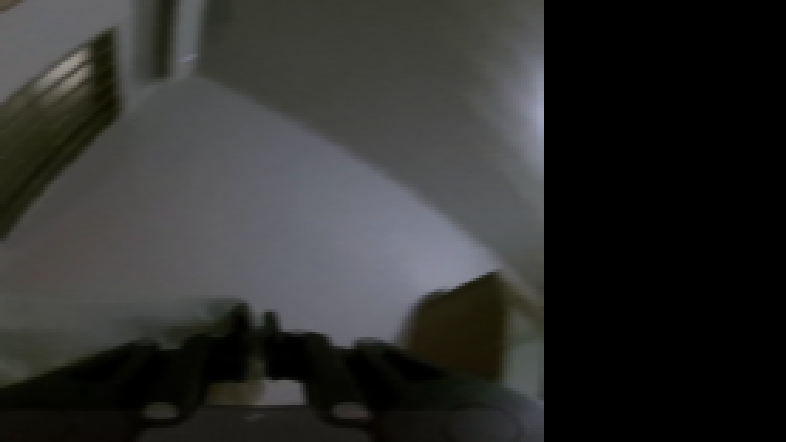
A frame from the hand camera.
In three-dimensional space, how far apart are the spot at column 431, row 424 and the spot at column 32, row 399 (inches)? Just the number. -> 3.3
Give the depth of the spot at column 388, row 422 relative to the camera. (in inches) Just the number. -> 2.0
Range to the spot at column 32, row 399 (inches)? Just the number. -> 1.8
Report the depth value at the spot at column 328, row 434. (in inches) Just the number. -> 1.9
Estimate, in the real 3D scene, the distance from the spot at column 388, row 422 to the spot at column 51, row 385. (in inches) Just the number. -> 2.9
